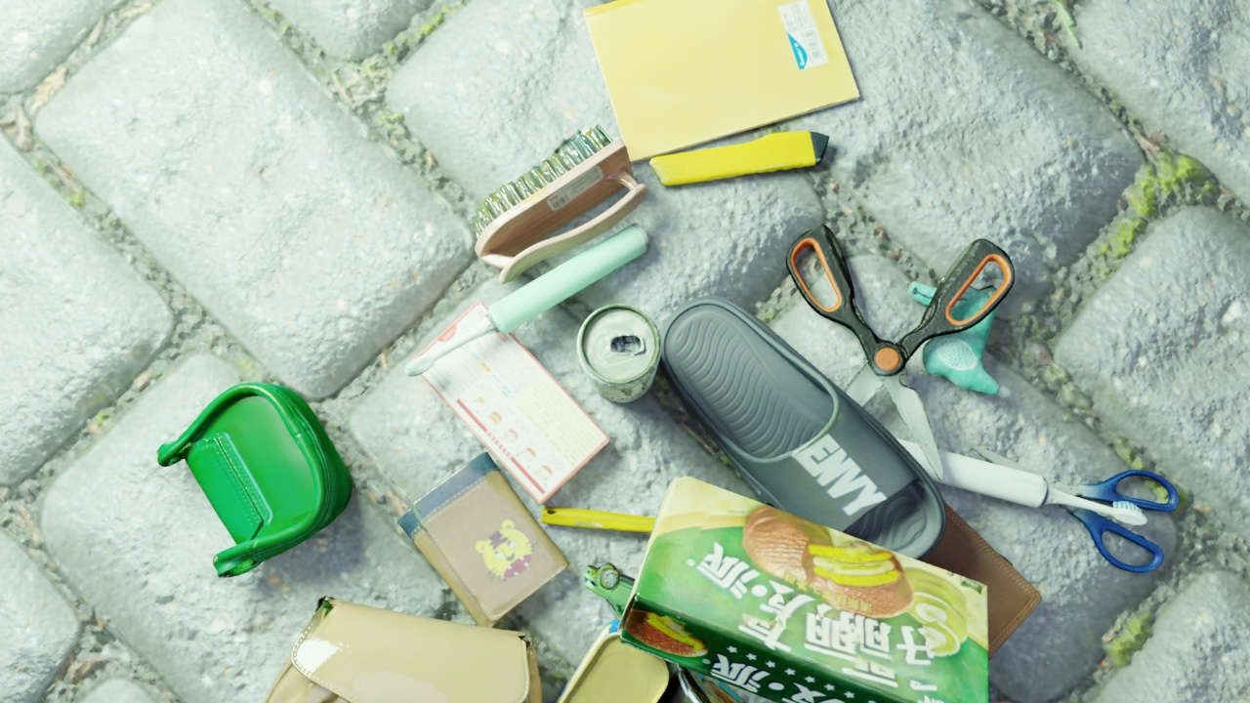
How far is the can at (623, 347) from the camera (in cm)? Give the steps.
Edge pixels: (618, 304), (618, 403)
Actual span across the line of sight: about 7.4 cm
Span in the image = 403 - 304 = 99 px
Focal length: about 900 px
Depth = focal length * actual span / span in the image = 900 * 7.4 / 99 = 67.3 cm
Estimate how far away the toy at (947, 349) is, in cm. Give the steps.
Edge pixels: (969, 287), (969, 390)
Actual span across the line of sight: about 8.4 cm
Span in the image = 390 - 287 = 103 px
Depth = focal length * actual span / span in the image = 900 * 8.4 / 103 = 73.4 cm
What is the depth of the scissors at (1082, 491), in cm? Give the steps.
Edge pixels: (985, 460), (1173, 486)
Actual span across the line of sight: about 15.3 cm
Span in the image = sqrt((1173 - 985)^2 + (486 - 460)^2) = 190 px
Depth = focal length * actual span / span in the image = 900 * 15.3 / 190 = 72.5 cm
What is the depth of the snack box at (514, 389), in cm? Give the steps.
Edge pixels: (443, 330), (576, 473)
Actual span across the line of sight: about 15.7 cm
Span in the image = sqrt((576 - 443)^2 + (473 - 330)^2) = 195 px
Depth = focal length * actual span / span in the image = 900 * 15.7 / 195 = 72.5 cm
